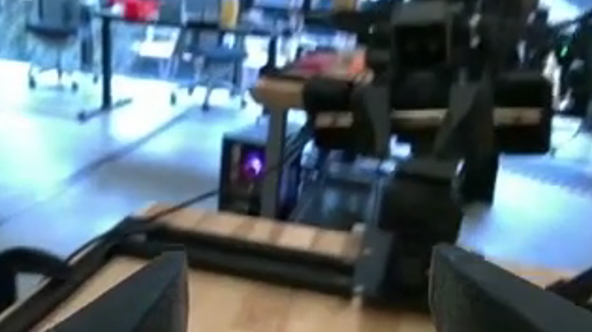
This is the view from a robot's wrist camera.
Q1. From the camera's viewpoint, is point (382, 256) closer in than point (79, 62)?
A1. Yes

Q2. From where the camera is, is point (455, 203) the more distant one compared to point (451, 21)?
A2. Yes

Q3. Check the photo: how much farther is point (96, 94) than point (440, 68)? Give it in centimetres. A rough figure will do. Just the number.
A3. 441

